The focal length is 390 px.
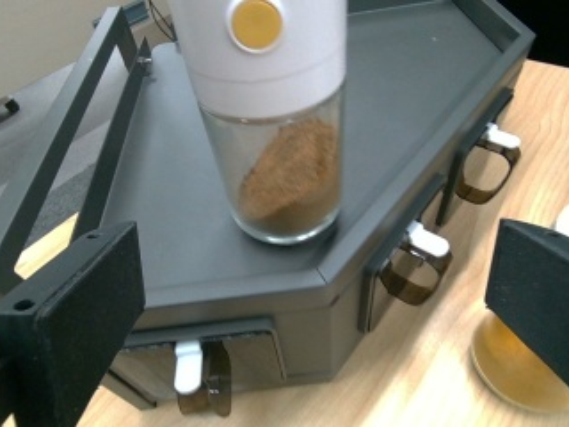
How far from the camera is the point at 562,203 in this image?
1.101ft

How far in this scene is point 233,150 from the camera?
155mm

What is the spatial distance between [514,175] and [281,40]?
32.3cm

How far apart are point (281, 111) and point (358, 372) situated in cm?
18.7

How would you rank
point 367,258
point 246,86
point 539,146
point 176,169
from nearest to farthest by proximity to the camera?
point 246,86 → point 367,258 → point 176,169 → point 539,146

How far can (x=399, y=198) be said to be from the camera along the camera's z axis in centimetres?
17.8

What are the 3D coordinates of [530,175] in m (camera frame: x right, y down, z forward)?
(0.227, -0.035, 0.362)

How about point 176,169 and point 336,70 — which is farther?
point 176,169

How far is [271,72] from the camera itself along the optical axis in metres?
0.129

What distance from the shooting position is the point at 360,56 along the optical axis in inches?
11.97

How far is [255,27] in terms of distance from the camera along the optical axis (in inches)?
4.67

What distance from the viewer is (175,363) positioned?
185 mm

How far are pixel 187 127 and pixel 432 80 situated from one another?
0.175 metres

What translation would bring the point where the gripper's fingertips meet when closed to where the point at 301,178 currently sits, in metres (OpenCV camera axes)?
(0.001, -0.022, 0.048)

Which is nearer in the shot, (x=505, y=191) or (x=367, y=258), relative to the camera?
(x=367, y=258)

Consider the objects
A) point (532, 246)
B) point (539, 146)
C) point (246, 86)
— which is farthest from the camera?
point (539, 146)

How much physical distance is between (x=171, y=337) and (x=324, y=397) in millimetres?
125

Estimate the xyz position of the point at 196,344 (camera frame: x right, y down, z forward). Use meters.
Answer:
(-0.038, 0.056, 0.165)

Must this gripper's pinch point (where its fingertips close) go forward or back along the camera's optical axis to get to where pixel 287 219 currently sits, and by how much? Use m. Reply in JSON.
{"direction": "forward", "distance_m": 0.063}

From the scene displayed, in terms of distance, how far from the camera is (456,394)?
24.0 centimetres

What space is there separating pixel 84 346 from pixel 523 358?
0.728 ft

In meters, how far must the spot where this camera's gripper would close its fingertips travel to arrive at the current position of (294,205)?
0.058

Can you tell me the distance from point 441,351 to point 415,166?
13.9cm

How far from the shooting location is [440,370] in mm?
249

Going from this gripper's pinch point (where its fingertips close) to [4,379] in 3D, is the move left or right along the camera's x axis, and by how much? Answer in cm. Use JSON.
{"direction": "left", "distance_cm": 4.9}

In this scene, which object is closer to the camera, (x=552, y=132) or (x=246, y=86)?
(x=246, y=86)

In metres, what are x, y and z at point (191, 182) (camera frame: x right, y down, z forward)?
(-0.057, -0.019, 0.232)
